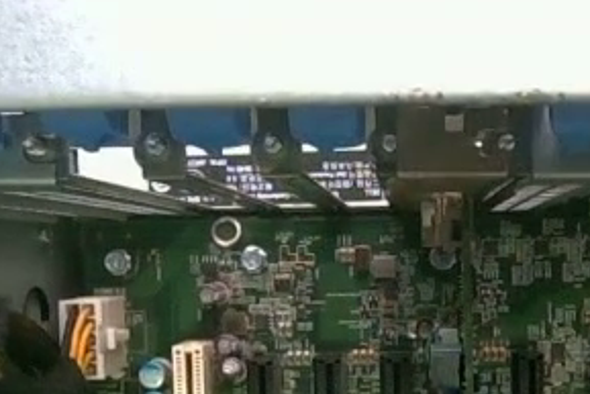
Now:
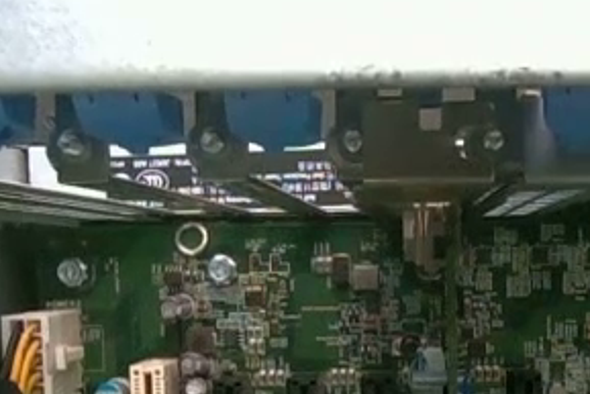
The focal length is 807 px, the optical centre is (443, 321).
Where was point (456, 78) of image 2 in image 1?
[482, 98]
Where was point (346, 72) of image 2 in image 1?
[401, 93]
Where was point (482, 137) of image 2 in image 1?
[497, 139]
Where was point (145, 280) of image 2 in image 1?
[184, 269]
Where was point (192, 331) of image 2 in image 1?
[227, 316]
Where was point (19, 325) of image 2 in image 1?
[74, 309]
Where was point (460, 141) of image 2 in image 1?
[479, 143]
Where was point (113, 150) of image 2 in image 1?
[190, 150]
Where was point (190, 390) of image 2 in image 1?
[226, 368]
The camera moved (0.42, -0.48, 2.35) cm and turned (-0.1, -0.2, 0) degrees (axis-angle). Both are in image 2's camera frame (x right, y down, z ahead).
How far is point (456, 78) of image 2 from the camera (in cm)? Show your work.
Match in image 1: (482, 98)
Lens distortion: small
Without the rotation = (482, 98) rotated by (0.1, 0.2, 0) degrees = (485, 96)
Parallax in x = 485 - 456 = 29 px
Pixels from centre = 485 - 443 = 42 px
Depth = (focal length · move right - pixels from centre · move ahead) / parallax = (807 · 0.42 - 42 · 2.35) / 29 = (338.94 - 98.7) / 29 = 240.24 / 29 = 8.3 cm
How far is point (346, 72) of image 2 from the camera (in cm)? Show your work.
Match in image 1: (401, 93)
Lens distortion: small
Without the rotation = (401, 93) rotated by (0.1, 0.2, 0) degrees = (404, 92)
Parallax in x = 404 - 346 = 58 px
Pixels from centre = 404 - 443 = -39 px
Depth = (focal length · move right - pixels from centre · move ahead) / parallax = (807 · 0.42 - (-39) · 2.35) / 58 = (338.94 - (-91.65)) / 58 = 430.59 / 58 = 7.4 cm
